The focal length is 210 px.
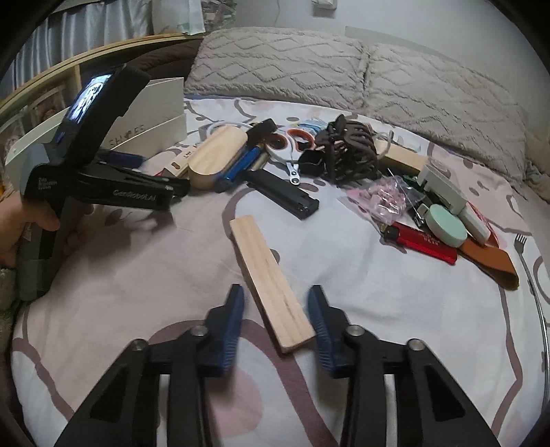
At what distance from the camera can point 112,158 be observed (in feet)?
0.56

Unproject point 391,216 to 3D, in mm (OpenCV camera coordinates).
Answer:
(96, -18, 160)

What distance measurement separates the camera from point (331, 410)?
0.07 meters

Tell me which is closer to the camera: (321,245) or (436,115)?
(321,245)

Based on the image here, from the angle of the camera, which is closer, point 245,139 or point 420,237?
point 420,237

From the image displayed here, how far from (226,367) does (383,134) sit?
0.37 metres

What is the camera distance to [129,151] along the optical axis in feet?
0.76

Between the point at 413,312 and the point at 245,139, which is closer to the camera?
the point at 413,312

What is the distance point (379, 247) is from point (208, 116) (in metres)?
0.44

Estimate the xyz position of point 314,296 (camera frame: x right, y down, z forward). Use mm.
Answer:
(20, 32, 110)

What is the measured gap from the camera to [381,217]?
6.30 inches

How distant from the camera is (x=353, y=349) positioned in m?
0.07

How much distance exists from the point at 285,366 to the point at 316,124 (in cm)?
31.0

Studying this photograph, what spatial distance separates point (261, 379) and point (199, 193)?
170mm

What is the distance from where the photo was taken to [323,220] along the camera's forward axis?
0.17 m

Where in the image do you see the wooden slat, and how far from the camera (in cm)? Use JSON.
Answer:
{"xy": [272, 285], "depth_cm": 11.3}

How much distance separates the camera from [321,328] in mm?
89

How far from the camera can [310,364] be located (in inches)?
3.62
